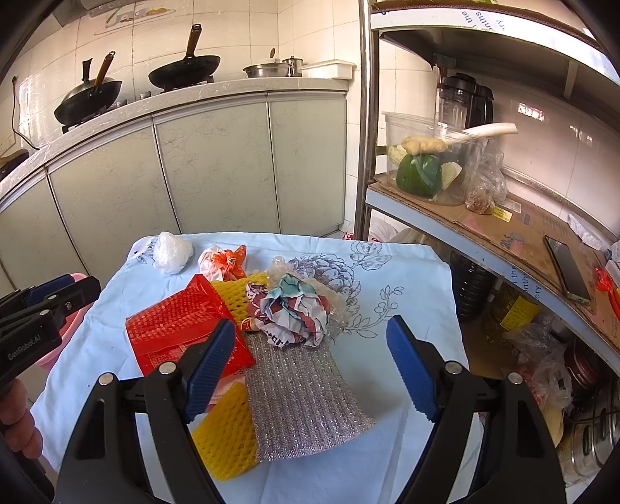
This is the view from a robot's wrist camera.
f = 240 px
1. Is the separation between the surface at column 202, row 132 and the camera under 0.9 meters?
yes
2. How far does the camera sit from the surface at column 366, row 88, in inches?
It's roughly 14.7 inches from the lens.
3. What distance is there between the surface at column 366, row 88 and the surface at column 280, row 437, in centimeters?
That's roughly 53.4 centimeters.
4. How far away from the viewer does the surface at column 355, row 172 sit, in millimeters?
1042 millimeters from the camera.
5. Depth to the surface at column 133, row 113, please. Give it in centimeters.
It's roughly 43.9 centimeters from the lens.
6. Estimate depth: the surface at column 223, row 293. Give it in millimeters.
216 millimeters, roughly.
